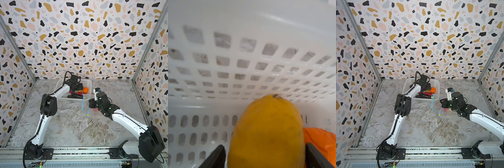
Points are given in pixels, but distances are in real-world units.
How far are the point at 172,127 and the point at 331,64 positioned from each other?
0.140 meters

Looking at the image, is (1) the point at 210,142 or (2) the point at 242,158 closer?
(2) the point at 242,158

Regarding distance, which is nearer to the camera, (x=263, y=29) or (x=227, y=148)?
(x=263, y=29)

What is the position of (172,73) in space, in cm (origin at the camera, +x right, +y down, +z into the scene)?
(-4.3, -0.6, 6.9)

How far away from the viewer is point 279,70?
0.219 ft

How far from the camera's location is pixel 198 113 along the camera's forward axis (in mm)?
121

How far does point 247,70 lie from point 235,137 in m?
0.044

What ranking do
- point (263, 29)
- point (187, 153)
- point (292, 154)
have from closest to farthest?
point (263, 29) < point (292, 154) < point (187, 153)

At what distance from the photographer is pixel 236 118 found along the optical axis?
0.127m

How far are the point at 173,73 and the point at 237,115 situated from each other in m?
0.076

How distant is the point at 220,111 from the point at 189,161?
1.97 inches

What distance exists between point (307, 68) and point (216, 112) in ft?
0.325

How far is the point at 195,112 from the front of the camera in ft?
0.396

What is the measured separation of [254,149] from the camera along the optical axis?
6.8 centimetres

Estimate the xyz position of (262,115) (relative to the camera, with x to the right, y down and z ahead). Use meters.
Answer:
(0.007, 0.020, 0.077)

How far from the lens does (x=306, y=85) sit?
0.291 feet

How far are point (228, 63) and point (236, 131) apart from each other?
4.6 centimetres

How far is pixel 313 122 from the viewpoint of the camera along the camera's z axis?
0.474 feet

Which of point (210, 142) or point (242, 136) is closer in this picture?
point (242, 136)

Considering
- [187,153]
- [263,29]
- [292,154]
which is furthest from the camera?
[187,153]

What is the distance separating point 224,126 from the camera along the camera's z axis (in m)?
0.122

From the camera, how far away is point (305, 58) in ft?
0.195

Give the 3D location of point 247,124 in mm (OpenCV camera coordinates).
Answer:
(-3, 26, 77)
